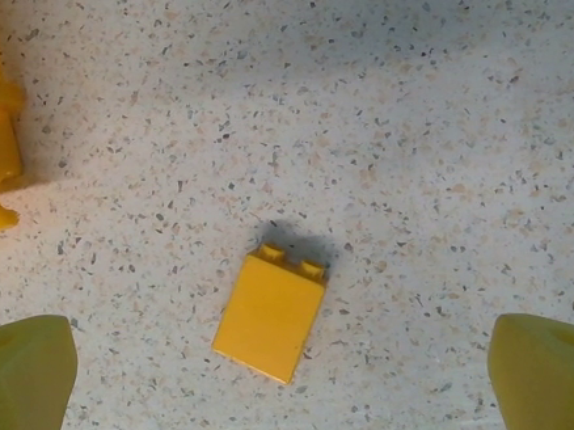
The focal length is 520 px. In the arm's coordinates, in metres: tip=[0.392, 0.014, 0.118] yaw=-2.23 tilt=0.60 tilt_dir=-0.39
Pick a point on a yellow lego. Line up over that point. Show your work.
Yellow lego: pixel (269, 317)
Going straight down, the gripper lands at: (327, 273)
Offset right in the image ≈ -0.021 m
Offset up in the image ≈ -0.016 m
Image right, in the arm's axes = (cos(yaw), sin(yaw)) = (cos(-2.23), sin(-2.23)) = (-0.612, -0.790)
Image up, in the arm's axes = (-sin(yaw), cos(yaw)) = (0.790, -0.612)
Move = offset right × image right + offset up × image up = -0.021 × (-0.612, -0.790) + (-0.016) × (0.790, -0.612) = (0.000, 0.026) m
Target = tip + move = (0.392, 0.014) + (0.000, 0.026) = (0.392, 0.040) m
Distance to move = √(0.000² + 0.026²) = 0.026 m
Lined up to begin with (within 0.02 m)? 0.026 ≥ 0.02, so no
